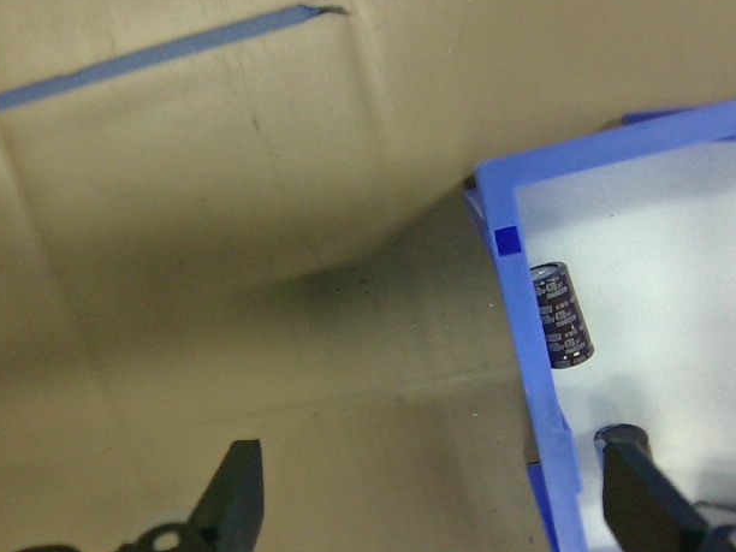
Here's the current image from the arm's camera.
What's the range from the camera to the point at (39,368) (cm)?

approx. 39.4 centimetres

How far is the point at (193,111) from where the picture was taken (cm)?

approx. 34.0 centimetres

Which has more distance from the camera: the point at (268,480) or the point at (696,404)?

the point at (268,480)

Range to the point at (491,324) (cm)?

approx. 35.4 centimetres

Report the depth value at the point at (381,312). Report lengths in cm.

approx. 36.0 centimetres

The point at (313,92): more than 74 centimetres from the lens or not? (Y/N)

N

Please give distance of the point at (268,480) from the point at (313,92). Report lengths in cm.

approx. 26.7 centimetres

